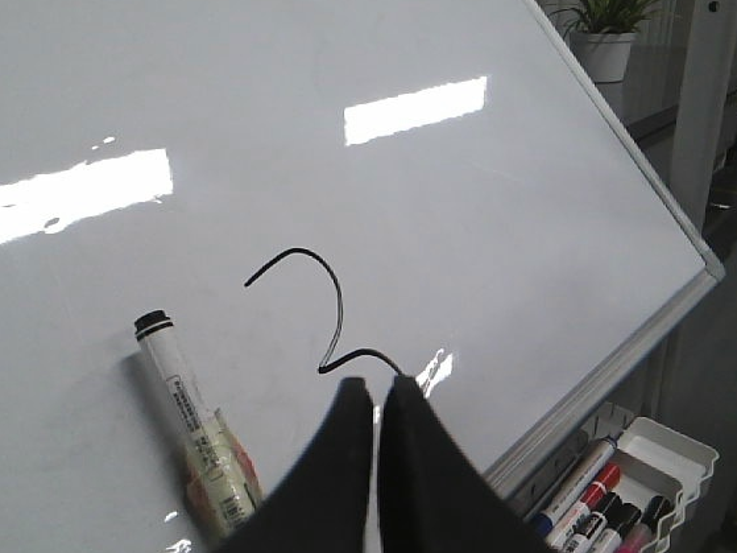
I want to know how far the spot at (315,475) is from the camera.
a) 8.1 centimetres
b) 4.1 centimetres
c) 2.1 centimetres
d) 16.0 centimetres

a

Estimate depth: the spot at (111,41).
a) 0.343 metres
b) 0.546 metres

a

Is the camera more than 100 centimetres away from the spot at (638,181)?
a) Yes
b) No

b

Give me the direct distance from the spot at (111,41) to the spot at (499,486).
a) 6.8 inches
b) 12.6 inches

b

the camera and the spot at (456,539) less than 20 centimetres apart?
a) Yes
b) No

a

